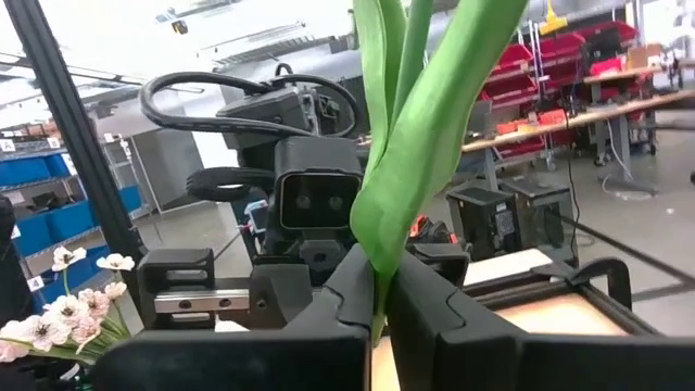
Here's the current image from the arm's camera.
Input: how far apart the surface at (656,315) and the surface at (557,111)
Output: 174 centimetres
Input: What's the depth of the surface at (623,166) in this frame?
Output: 303 centimetres
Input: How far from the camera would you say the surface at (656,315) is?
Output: 153 centimetres
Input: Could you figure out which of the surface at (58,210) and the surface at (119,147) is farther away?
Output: the surface at (119,147)
